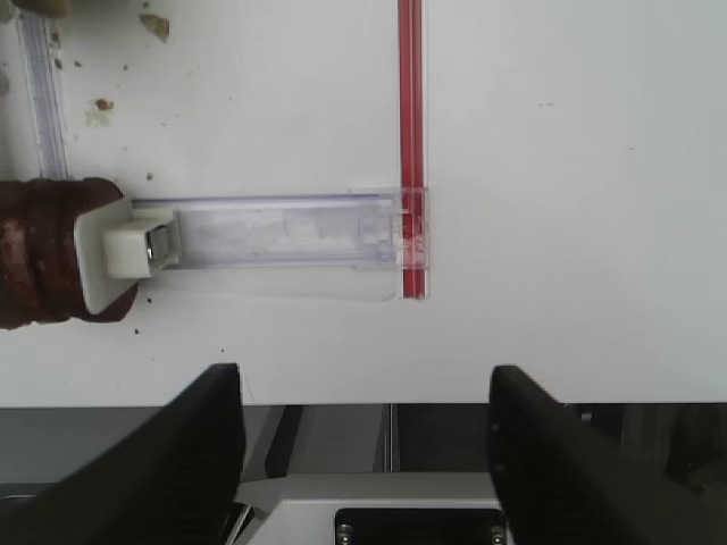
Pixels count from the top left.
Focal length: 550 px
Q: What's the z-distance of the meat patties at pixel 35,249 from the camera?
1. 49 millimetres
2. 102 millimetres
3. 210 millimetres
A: 3. 210 millimetres
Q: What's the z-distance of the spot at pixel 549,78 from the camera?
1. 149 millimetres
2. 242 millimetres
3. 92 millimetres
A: 2. 242 millimetres
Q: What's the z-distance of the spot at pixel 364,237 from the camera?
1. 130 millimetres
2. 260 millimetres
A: 2. 260 millimetres
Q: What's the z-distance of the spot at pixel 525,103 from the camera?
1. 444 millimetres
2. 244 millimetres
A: 2. 244 millimetres
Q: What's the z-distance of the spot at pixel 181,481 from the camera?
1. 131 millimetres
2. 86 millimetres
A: 2. 86 millimetres
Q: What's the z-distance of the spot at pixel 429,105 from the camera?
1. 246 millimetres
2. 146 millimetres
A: 1. 246 millimetres
